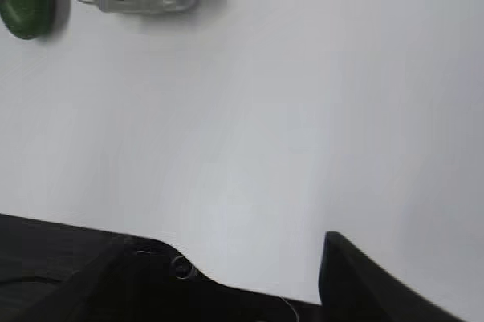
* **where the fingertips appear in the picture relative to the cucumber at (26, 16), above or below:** below
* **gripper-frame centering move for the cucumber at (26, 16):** 15.3 cm left / 6.0 cm up
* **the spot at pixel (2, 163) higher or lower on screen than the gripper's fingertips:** higher
